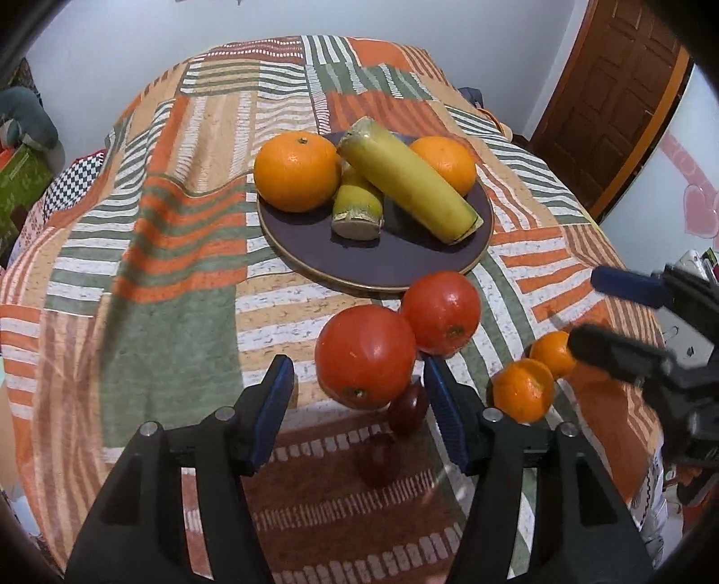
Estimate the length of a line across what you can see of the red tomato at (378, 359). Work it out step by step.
Physical span ≈ 4.5 cm
Endpoints: (315, 345), (413, 367)
Span in pixels = √((413 − 315)² + (367 − 345)²) = 100 px
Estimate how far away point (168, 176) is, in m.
0.18
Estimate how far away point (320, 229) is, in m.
0.20
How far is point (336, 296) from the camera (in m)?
0.17
